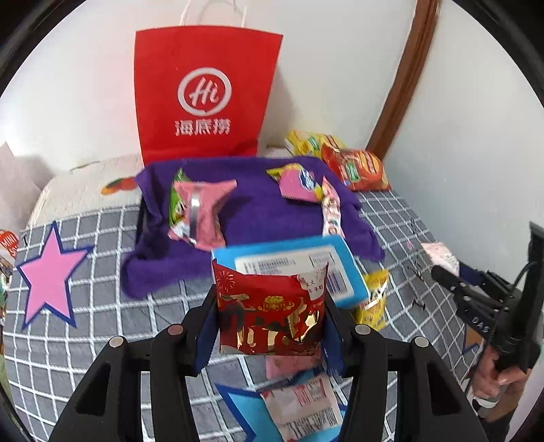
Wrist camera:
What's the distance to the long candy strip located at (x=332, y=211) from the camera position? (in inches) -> Looks like 12.4 inches.
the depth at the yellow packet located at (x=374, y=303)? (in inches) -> It's 8.4 inches away.
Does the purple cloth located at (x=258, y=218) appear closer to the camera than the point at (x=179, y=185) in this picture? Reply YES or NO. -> NO
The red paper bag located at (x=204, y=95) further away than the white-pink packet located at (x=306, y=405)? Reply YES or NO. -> YES
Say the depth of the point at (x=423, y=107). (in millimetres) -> About 421 millimetres.
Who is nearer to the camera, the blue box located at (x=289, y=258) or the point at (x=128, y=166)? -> The blue box located at (x=289, y=258) is closer to the camera.
